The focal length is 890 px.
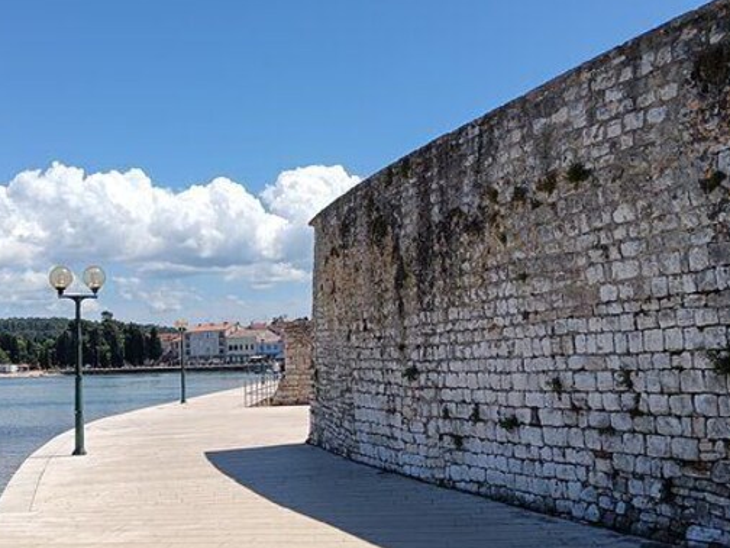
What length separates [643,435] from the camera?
7812 millimetres

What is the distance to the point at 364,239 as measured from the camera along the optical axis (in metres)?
13.8

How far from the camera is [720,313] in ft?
23.0

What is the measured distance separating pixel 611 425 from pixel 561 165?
8.37 ft

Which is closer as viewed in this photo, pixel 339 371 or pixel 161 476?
pixel 161 476

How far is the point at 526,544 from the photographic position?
768 cm

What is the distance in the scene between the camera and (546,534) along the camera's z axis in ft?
26.6

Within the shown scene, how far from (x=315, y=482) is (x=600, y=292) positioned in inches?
202

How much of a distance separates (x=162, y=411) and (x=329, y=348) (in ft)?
41.2

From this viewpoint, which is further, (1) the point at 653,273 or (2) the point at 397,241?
(2) the point at 397,241

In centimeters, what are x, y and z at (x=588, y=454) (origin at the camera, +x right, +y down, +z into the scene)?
(208, 169, 853)

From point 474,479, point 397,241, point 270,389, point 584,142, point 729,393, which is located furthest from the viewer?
point 270,389

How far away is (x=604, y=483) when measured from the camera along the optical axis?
327 inches

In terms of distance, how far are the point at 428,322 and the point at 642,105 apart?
15.5 ft

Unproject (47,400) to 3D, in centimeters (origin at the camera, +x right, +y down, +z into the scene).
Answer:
(-2388, 954, 6449)

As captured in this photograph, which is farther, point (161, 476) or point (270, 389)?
point (270, 389)

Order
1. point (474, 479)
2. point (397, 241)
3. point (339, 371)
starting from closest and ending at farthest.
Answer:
point (474, 479) → point (397, 241) → point (339, 371)

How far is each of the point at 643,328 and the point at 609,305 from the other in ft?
1.70

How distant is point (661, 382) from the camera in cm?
763

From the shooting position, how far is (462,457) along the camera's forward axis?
35.3 feet

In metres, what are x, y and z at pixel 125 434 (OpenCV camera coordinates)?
(-5.46, 3.65, 19.71)

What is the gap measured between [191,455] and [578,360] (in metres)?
8.42

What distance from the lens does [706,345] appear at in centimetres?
716
